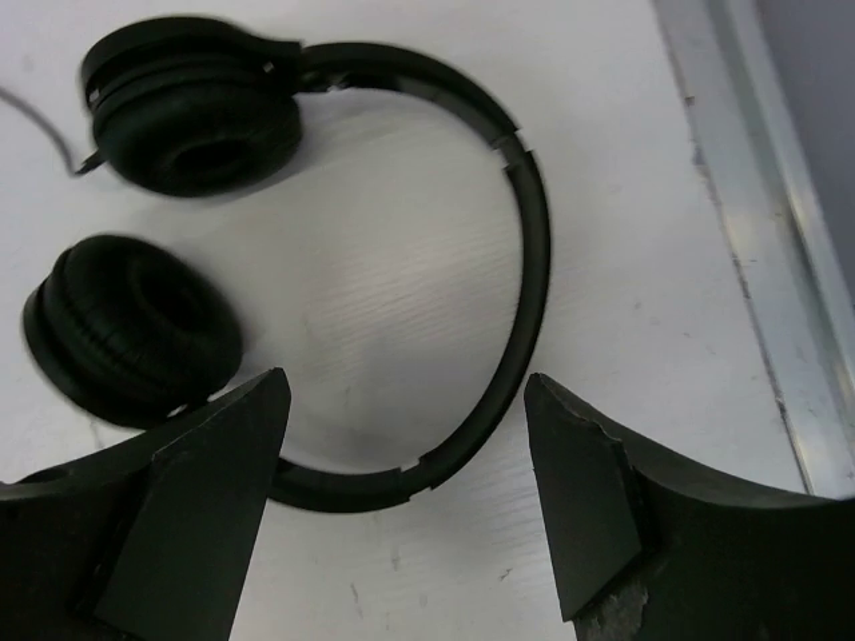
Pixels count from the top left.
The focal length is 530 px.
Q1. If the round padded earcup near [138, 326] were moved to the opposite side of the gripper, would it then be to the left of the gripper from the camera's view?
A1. no

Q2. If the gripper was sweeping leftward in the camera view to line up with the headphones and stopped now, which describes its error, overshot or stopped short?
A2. stopped short

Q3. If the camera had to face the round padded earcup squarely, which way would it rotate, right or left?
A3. left

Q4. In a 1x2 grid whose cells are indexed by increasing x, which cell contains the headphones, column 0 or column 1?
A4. column 0

